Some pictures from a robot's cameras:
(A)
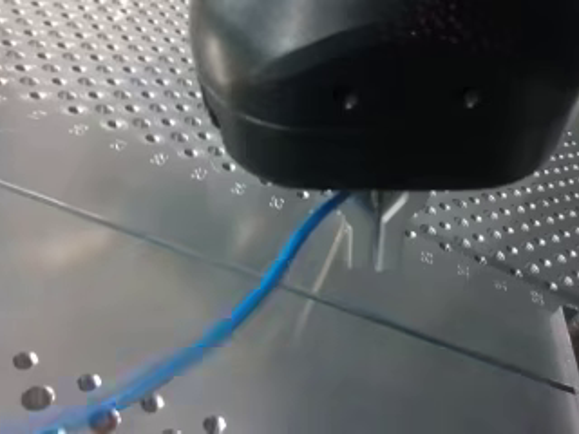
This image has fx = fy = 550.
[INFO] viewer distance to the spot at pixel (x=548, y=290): 276mm
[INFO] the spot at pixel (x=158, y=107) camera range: 311mm
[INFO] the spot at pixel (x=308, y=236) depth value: 255mm
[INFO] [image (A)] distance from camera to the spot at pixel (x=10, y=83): 286mm
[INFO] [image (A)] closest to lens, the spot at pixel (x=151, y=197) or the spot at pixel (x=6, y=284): the spot at pixel (x=6, y=284)
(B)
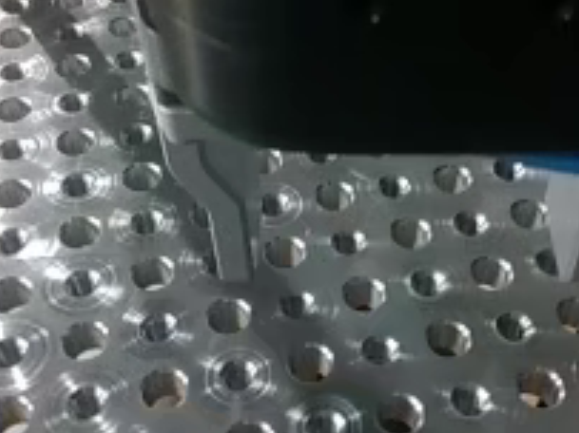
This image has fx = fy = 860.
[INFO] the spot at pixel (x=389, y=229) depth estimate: 192mm
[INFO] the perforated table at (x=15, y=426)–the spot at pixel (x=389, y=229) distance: 86mm
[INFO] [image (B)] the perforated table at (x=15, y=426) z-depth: 165mm
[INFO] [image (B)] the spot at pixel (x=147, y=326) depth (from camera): 178mm
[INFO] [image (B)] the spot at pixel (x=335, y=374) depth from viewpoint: 168mm
